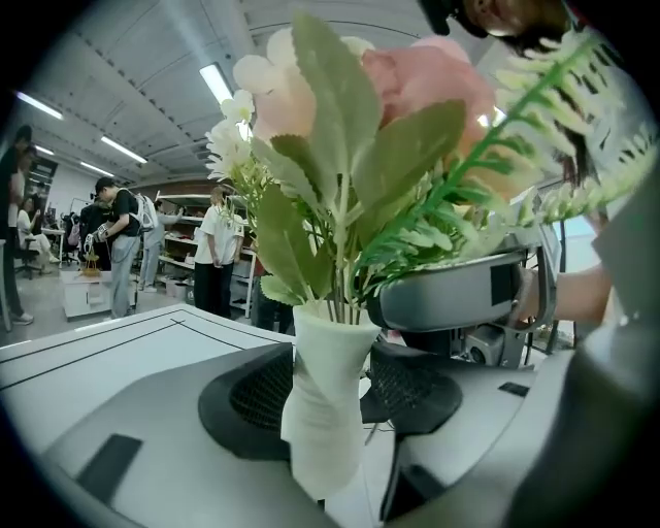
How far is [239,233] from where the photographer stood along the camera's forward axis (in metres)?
1.886

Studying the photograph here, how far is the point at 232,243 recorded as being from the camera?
5.975 ft

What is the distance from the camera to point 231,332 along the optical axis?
37.4cm

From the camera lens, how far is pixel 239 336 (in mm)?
368

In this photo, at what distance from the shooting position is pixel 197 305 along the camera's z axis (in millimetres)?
1395

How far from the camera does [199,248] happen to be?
1.358 m

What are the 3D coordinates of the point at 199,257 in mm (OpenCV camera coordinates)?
(-1395, -87, 1354)

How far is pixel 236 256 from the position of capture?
1.891 meters

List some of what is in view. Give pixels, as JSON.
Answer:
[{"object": "small white vase", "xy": [322, 407]}]

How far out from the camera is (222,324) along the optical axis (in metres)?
0.397

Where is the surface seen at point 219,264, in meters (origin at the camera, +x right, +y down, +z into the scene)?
(-1.299, -0.012, 1.569)
